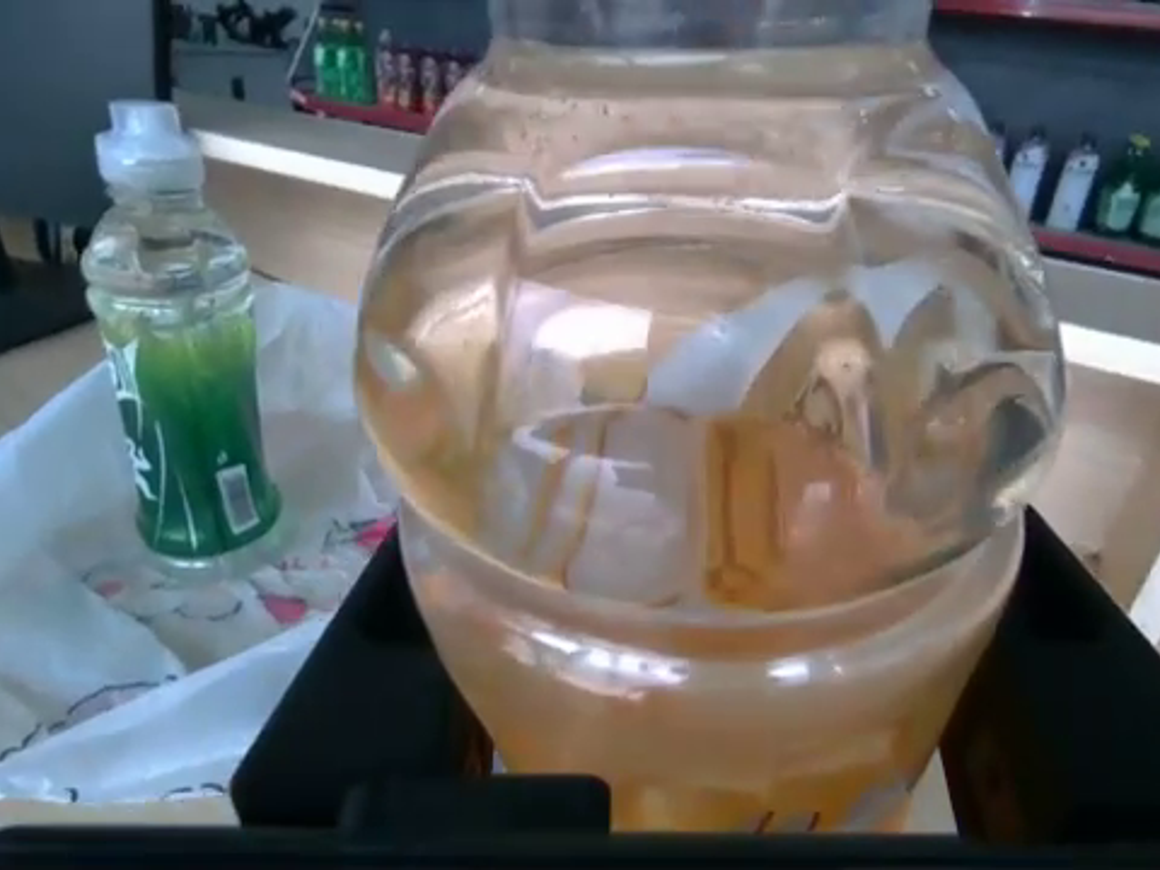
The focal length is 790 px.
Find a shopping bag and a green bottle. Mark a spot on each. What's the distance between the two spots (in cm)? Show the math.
Shopping bag: at (20, 602), depth ≈ 37.5 cm
Green bottle: at (180, 385), depth ≈ 36.6 cm
Offset across the image ≈ 13.1 cm
Depth offset = 37.5 - 36.6 = 0.9 cm
Total distance = sqrt(offset across the image^2 + depth offset^2) = sqrt(13.1^2 + 0.9^2) = 13.1 cm
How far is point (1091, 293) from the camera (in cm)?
41.6
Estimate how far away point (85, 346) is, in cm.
65.4
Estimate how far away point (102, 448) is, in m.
0.411
